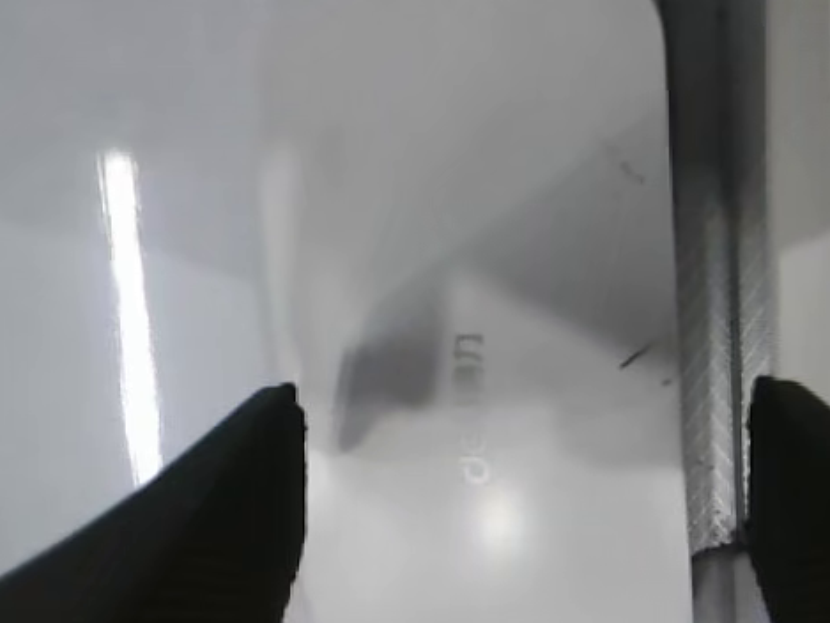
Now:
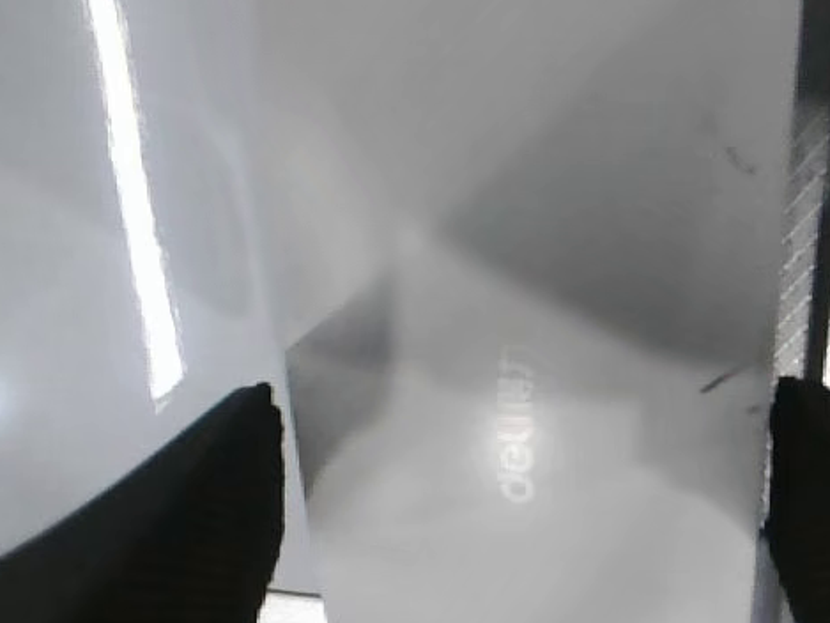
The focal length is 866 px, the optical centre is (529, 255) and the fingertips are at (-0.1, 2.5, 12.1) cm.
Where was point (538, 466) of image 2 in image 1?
[492, 454]
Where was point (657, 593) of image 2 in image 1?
[604, 572]
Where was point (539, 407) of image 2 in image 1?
[489, 393]
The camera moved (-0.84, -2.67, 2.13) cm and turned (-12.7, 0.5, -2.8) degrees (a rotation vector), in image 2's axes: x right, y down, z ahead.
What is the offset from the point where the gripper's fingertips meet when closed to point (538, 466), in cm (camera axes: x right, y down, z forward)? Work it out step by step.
Match in image 1: (492, 454)
Lens distortion: small
With the camera's turn undone = (492, 454) rotated by (12.7, -0.5, 2.8) degrees = (481, 257)
Parallax in y = 257 - 466 = -209 px
Pixels from centre = 257 - 255 = 2 px
Depth = (focal length * move down - pixels from centre * move ahead) / parallax = (866 * (-2.67) - 2 * 2.13) / (-209) = (-2312.22 - 4.26) / (-209) = -2316.48 / (-209) = 11.1 cm
Right of the camera = (x - centre x) * depth / focal length = (538 - 529) * 11.1 / 866 = 0.1 cm
Down from the camera = (y - centre y) * depth / focal length = (466 - 255) * 11.1 / 866 = 2.7 cm
Offset = (right, down, depth) - fingertips = (0.1, 2.7, 11.1) - (-0.1, 2.5, 12.1) = (0.2, 0.2, -1.0) cm
Between the fingers? yes
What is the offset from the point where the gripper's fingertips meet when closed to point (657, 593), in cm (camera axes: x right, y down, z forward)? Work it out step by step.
Match in image 1: (604, 572)
Lens distortion: small
With the camera's turn undone = (604, 572) rotated by (12.7, -0.5, 2.8) degrees = (582, 370)
Parallax in y = 370 - 593 = -223 px
Pixels from centre = 370 - 255 = 115 px
Depth = (focal length * move down - pixels from centre * move ahead) / parallax = (866 * (-2.67) - 115 * 2.13) / (-223) = (-2312.22 - 244.95) / (-223) = -2557.17 / (-223) = 11.5 cm
Right of the camera = (x - centre x) * depth / focal length = (657 - 529) * 11.5 / 866 = 1.7 cm
Down from the camera = (y - centre y) * depth / focal length = (593 - 255) * 11.5 / 866 = 4.5 cm
Offset = (right, down, depth) - fingertips = (1.7, 4.5, 11.5) - (-0.1, 2.5, 12.1) = (1.8, 2.0, -0.6) cm
Between the fingers? maybe
